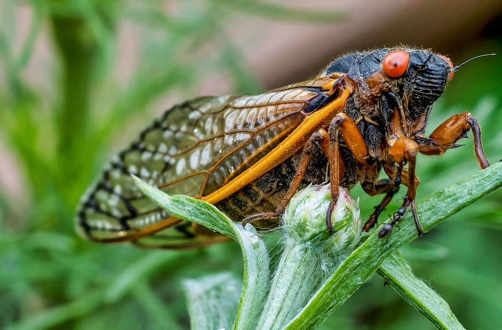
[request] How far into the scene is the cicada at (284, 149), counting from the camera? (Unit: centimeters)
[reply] About 6.8 cm.
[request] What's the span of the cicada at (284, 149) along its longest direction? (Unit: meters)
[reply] About 0.038 m.
